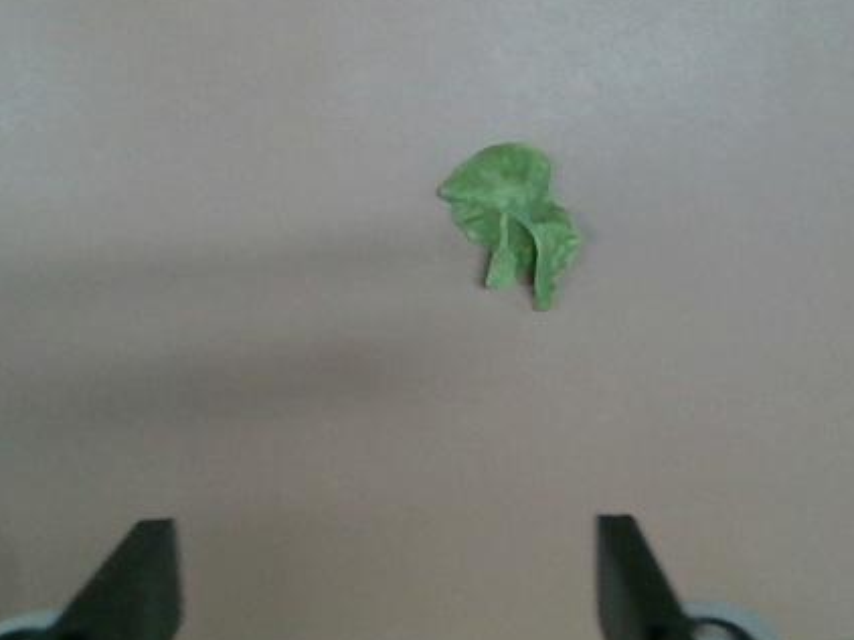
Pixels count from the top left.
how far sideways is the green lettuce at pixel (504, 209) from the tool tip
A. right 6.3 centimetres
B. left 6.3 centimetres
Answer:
A
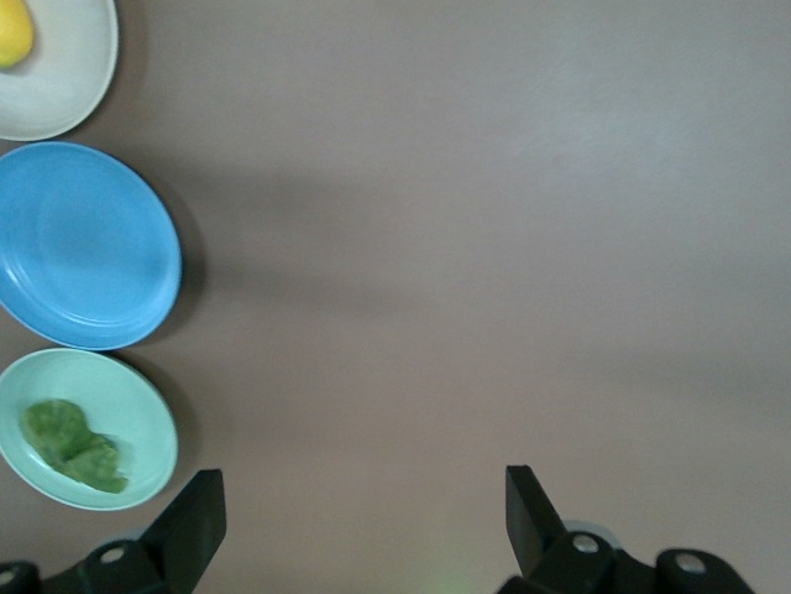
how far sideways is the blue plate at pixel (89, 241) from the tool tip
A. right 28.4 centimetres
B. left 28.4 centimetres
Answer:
B
